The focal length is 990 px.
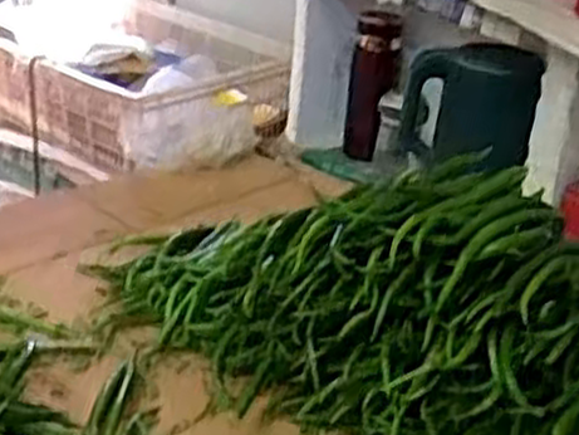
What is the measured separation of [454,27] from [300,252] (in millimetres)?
438

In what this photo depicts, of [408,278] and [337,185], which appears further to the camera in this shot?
[337,185]

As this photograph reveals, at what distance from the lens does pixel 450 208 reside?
0.88 metres

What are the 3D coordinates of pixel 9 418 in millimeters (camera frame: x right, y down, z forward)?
(-237, 170, 847)

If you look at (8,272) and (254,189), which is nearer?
(8,272)

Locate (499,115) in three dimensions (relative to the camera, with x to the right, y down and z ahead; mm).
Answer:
(288, -141, 1353)

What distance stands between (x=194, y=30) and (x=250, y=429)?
3.387ft

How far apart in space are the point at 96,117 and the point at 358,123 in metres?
0.42

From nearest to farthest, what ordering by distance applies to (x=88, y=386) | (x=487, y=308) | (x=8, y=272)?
(x=487, y=308)
(x=88, y=386)
(x=8, y=272)

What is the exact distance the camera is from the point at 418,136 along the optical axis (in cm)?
137.0

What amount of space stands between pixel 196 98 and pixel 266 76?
13.6cm

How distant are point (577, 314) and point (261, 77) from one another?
2.866 ft

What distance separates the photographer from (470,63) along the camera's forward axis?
50.59 inches

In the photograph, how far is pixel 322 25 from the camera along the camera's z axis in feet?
4.79

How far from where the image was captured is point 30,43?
225.5 centimetres

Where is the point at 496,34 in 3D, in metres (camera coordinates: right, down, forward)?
(0.259, -0.228, 1.228)

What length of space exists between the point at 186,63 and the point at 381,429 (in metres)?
1.09

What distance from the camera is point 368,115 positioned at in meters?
1.58

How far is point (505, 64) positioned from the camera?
128.4 centimetres

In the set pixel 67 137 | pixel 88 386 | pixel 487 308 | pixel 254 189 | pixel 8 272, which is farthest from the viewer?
pixel 67 137

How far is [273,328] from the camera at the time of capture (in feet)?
3.24

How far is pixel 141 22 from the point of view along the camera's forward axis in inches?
72.95

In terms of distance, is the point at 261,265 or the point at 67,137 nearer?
the point at 261,265
